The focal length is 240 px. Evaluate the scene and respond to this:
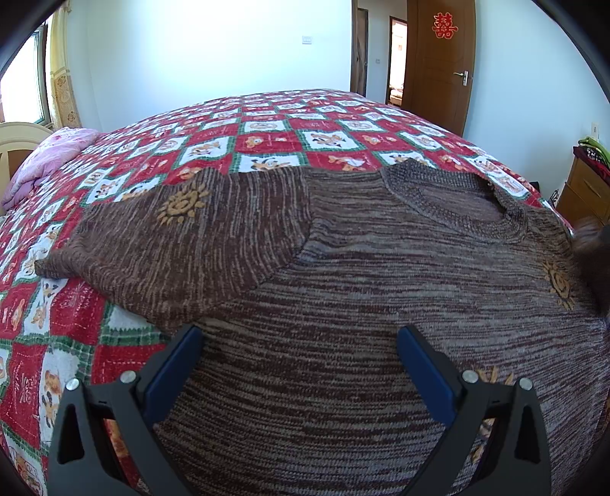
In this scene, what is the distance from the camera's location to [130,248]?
0.15 metres

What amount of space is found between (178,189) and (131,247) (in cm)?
8.4

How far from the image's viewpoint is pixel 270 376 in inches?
3.73

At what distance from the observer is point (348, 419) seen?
80 millimetres

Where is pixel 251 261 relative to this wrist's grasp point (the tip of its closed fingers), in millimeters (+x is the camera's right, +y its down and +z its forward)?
(-29, -34, 11)

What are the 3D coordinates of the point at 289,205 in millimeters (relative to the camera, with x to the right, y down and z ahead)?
(-8, -43, 182)

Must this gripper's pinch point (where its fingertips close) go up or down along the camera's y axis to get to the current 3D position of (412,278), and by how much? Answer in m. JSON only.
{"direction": "up", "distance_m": 0.024}

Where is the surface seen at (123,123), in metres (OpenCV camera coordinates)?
(-1.585, -1.235, 1.385)

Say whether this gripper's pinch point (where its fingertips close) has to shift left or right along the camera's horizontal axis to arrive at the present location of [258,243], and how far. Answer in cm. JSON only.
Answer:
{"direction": "left", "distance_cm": 2.7}

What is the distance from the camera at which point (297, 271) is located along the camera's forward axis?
0.14m

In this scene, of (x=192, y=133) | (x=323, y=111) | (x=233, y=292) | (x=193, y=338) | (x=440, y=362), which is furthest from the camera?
(x=323, y=111)

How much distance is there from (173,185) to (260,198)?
0.371ft

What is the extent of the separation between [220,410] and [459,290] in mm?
151

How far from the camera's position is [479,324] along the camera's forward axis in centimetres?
10.6

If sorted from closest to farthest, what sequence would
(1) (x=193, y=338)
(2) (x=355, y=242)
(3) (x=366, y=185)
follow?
(1) (x=193, y=338)
(2) (x=355, y=242)
(3) (x=366, y=185)

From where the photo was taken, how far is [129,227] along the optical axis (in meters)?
0.18

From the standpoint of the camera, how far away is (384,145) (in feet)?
1.06

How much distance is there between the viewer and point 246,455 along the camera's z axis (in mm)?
69

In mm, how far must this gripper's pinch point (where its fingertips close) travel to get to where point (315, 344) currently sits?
27

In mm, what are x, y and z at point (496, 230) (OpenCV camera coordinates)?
(191, -29, 164)

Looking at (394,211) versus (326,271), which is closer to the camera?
(326,271)

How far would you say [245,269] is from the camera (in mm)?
137

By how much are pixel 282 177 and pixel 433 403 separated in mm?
212

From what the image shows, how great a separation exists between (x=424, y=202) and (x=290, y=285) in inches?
6.09

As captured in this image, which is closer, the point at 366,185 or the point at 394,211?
the point at 394,211

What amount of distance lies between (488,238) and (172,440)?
26.1 centimetres

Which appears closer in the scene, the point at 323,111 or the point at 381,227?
the point at 381,227
